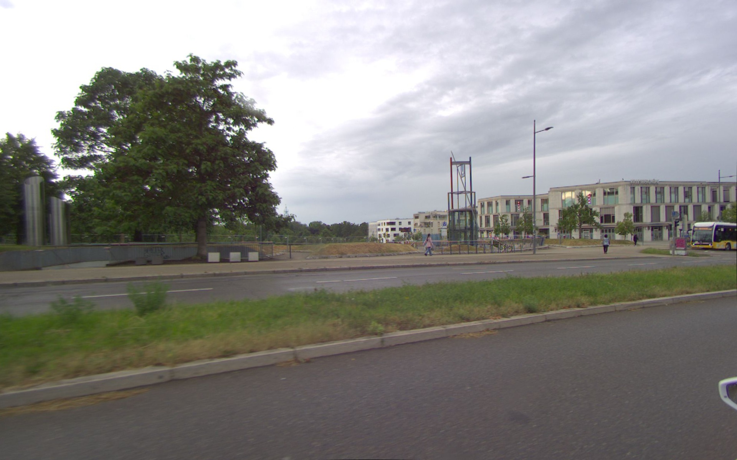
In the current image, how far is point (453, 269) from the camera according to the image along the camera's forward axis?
49.6 feet

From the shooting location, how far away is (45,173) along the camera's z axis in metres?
31.0

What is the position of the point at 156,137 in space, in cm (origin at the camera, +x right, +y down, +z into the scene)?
(-1025, -440, 1803)

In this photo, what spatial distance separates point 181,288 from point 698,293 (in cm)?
1266

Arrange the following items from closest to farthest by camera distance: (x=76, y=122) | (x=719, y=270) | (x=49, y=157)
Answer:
1. (x=719, y=270)
2. (x=76, y=122)
3. (x=49, y=157)

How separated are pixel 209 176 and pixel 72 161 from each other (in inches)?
629

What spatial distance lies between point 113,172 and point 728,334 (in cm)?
2167

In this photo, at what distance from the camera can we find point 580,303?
717 centimetres

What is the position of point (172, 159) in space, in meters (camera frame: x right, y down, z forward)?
(-9.67, -3.42, 18.33)

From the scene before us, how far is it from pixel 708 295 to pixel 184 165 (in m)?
21.9

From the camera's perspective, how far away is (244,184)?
1992cm

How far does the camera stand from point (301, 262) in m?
15.9

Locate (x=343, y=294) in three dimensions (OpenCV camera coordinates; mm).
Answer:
(-551, 1187, 7482)

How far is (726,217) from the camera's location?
5384cm

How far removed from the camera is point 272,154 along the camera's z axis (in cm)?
2364

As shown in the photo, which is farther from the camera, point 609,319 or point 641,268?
point 641,268

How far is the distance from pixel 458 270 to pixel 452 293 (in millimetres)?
6888

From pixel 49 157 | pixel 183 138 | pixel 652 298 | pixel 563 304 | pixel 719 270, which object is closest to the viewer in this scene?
pixel 563 304

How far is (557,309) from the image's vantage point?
677 cm

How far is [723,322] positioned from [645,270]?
7206 mm

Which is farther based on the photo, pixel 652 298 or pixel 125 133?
pixel 125 133

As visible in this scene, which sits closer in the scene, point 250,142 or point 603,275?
point 603,275

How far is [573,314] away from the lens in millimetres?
6741
